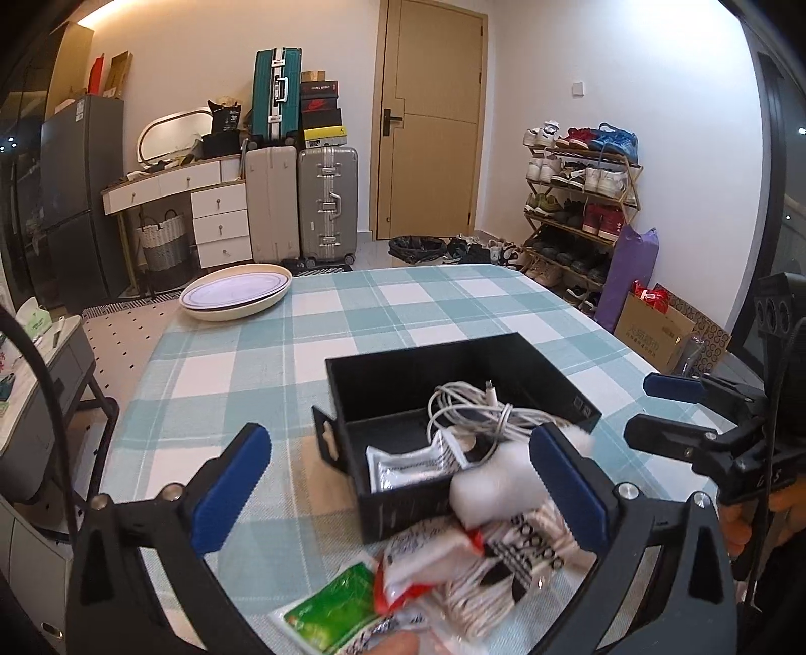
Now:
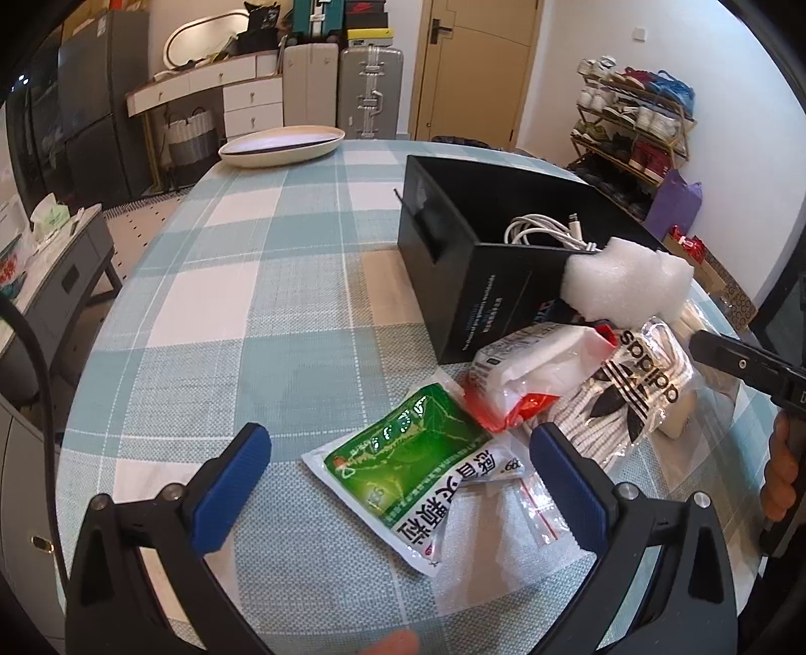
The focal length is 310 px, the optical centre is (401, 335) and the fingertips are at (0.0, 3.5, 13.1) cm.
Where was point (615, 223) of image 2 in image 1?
[539, 368]
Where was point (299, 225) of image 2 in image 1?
[250, 404]
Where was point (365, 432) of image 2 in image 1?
[308, 600]
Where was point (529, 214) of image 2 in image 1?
[448, 383]
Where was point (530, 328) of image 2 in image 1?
[428, 522]
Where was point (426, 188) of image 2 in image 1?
[335, 405]
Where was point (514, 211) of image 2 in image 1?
[436, 378]
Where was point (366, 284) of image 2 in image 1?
[306, 474]
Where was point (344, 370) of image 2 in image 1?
[291, 552]
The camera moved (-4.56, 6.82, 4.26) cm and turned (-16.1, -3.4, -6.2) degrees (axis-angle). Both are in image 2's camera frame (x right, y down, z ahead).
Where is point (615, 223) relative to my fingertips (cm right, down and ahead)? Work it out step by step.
In image 1: (539, 368)
Lens distortion: too large to triangulate
Depth by eye ≈ 20.0 cm
Right of the camera ≈ 17.8 cm
Down from the camera ≈ -9.3 cm
From the fingertips = (right, down, depth) − fingertips = (17.8, -9.3, 20.0) − (0.0, 3.5, 13.1) = (17.8, -12.8, 6.9) cm
Is that point where the fingertips would close? no
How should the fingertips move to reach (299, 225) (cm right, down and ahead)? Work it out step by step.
In image 1: (250, 404)
Lens distortion: too large to triangulate
Depth by eye ≈ 24.7 cm
Right of the camera ≈ -8.9 cm
Down from the camera ≈ -9.5 cm
From the fingertips = (right, down, depth) − fingertips = (-8.9, -9.5, 24.7) − (0.0, 3.5, 13.1) = (-8.9, -13.0, 11.6) cm
Is that point where the fingertips would close? no
